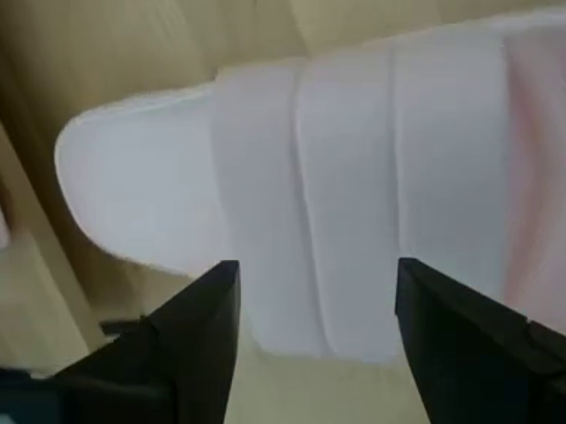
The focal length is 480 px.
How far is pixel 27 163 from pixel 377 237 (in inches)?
9.98

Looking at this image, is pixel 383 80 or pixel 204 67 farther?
pixel 204 67

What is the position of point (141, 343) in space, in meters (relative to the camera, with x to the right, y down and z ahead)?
(-0.020, 0.018, 0.066)

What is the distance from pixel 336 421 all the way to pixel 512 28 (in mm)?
201

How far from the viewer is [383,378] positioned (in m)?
0.219

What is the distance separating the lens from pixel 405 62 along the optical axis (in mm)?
110

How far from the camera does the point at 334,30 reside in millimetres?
164

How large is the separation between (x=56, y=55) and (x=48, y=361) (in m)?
0.190

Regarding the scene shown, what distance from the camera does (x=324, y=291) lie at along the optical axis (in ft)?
0.435

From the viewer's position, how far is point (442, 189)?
11.1cm

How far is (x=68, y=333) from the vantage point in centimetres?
26.8

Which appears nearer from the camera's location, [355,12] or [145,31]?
[355,12]

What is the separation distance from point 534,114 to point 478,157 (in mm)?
48

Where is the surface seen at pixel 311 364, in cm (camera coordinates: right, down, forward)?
(1.4, 7.6, 24.3)

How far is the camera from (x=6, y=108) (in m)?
0.296

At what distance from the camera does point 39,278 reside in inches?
10.32

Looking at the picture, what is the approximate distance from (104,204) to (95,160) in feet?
0.072

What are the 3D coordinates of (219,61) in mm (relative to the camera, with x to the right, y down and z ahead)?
(-27, -63, 197)

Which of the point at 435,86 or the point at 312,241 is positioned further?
the point at 312,241

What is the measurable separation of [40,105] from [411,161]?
0.249 meters

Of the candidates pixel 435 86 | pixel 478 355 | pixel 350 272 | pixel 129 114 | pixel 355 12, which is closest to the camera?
pixel 478 355

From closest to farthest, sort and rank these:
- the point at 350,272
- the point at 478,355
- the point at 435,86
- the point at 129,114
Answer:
1. the point at 478,355
2. the point at 435,86
3. the point at 350,272
4. the point at 129,114

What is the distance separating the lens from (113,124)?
0.201 m
